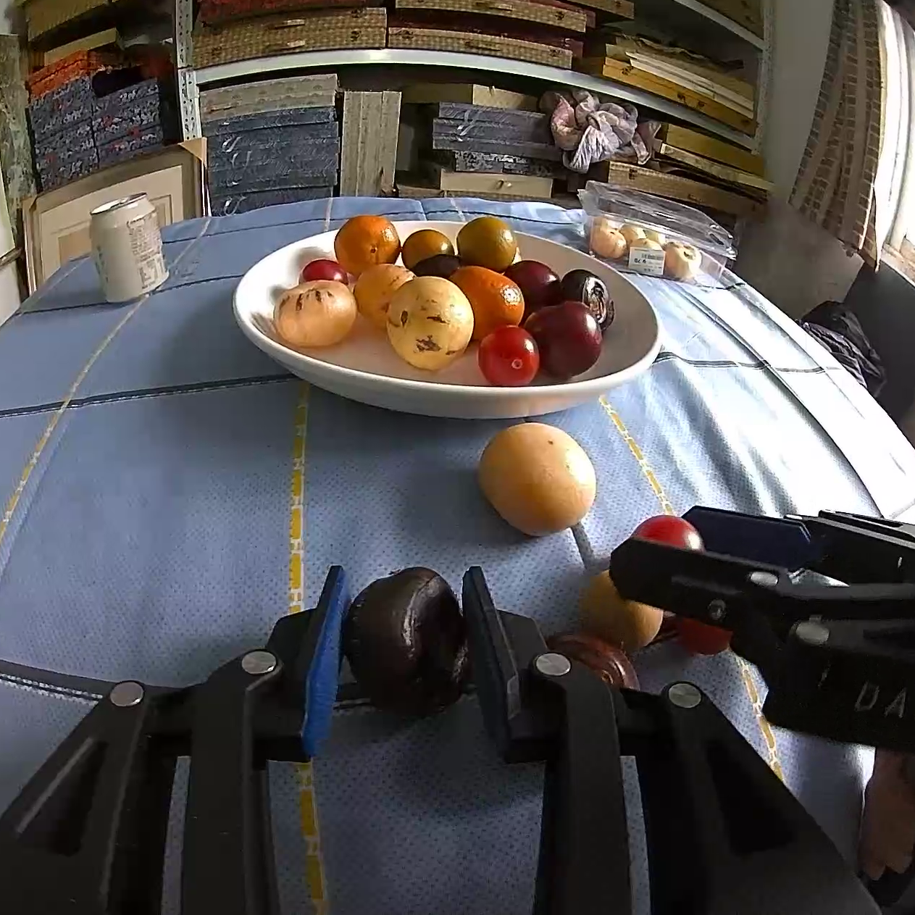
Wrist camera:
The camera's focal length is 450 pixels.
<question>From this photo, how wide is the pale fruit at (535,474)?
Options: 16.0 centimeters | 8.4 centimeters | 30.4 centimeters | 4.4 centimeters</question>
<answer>4.4 centimeters</answer>
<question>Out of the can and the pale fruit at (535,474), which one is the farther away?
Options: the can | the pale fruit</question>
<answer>the can</answer>
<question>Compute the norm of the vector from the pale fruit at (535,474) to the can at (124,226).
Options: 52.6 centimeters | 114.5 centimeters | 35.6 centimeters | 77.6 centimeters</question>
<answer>35.6 centimeters</answer>
